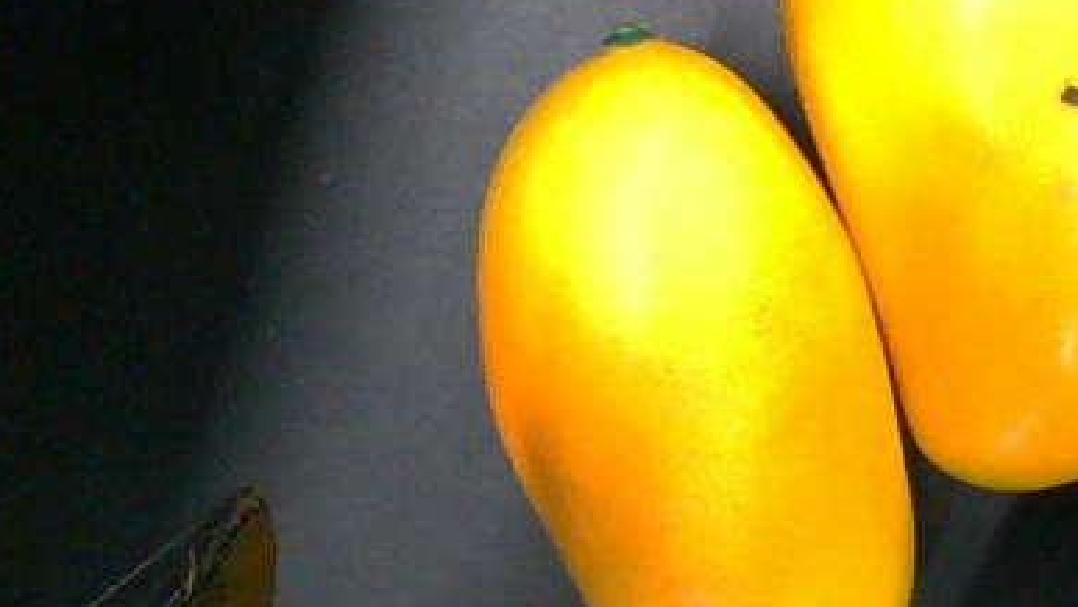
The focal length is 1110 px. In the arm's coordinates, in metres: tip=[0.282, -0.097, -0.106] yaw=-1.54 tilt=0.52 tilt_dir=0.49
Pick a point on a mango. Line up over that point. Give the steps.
Mango: pixel (694, 385)
Going straight down, the gripper lands at: (787, 440)
Offset right in the image ≈ -0.012 m
Offset up in the image ≈ 0.007 m
Image right, in the arm's axes = (cos(yaw), sin(yaw)) = (cos(-1.54), sin(-1.54)) = (0.031, -1.000)
Image up, in the arm's axes = (-sin(yaw), cos(yaw)) = (1.000, 0.031)
Move = offset right × image right + offset up × image up = -0.012 × (0.031, -1.000) + 0.007 × (1.000, 0.031) = (0.007, 0.012) m
New position = tip + move = (0.282, -0.097) + (0.007, 0.012) = (0.289, -0.085) m
Length of the move = √(0.007² + 0.012²) = 0.014 m
Lined up before the move (within 0.02 m)? 0.014 < 0.02, so yes
